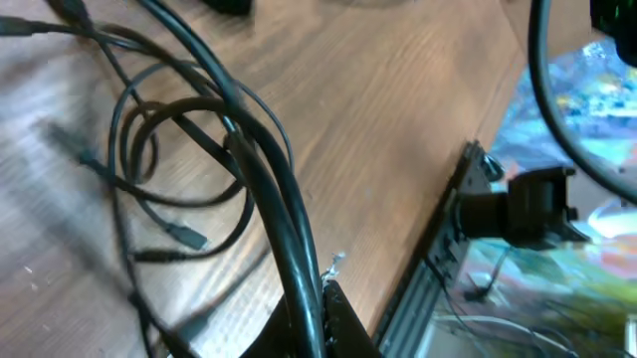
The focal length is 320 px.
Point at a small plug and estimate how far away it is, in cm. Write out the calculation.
Pixel: (182, 233)
Opposite edges: (168, 226), (203, 245)
Span in the image = √((203 − 168)² + (245 − 226)²) = 40 px
True span ≈ 3.1 cm
Depth = focal length × true span / span in the image = 320 × 3.1 / 40 = 24.8 cm
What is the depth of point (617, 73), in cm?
74.4
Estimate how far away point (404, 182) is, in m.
0.435
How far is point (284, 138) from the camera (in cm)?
32.8
